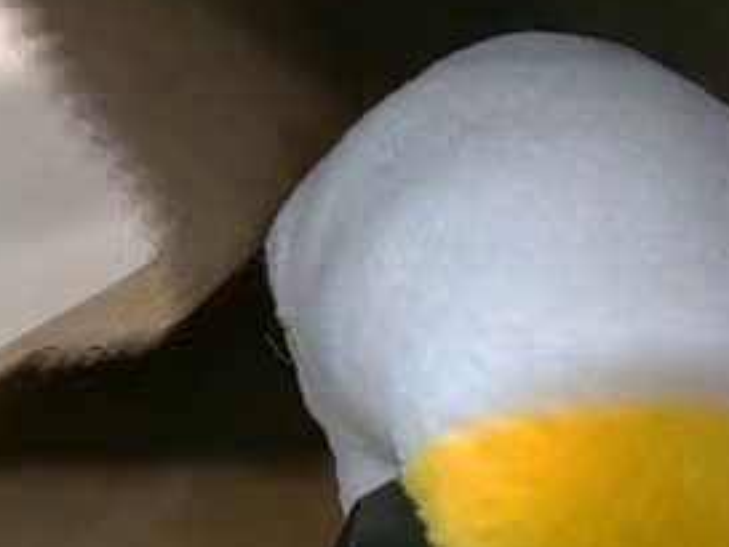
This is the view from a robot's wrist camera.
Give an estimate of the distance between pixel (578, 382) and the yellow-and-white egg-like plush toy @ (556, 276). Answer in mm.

8 mm

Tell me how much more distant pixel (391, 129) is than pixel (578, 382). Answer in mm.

23 mm

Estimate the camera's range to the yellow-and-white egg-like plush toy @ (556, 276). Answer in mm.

64 mm

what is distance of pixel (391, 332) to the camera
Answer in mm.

70 mm

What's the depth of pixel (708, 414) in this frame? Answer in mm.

59 mm

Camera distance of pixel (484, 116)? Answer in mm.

77 mm

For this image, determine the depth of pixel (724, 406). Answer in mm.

60 mm

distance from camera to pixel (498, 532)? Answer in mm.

59 mm

